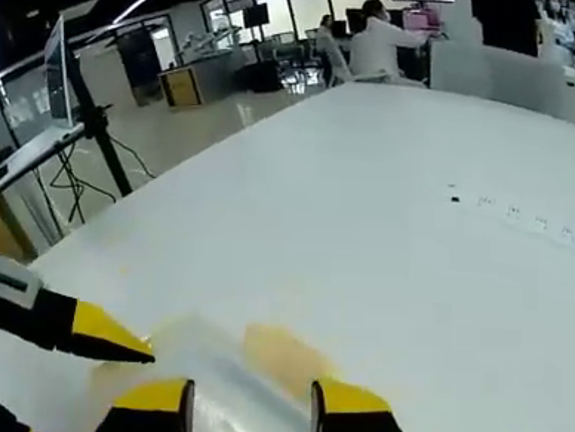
**I want to know how far point 276,333 is from point 73,33. In inches, please.**
The distance is about 250.8 inches.

**Would you say point 234,69 sits under 400 inches away from the camera?**
yep

**How far apart are point 159,167 and point 491,55 in real space, point to point? In inches, please.**
The distance is about 98.7 inches.

**Work out how far point 491,55 is from the camera's viewpoint. In inches, please.**
Its depth is about 25.9 inches.

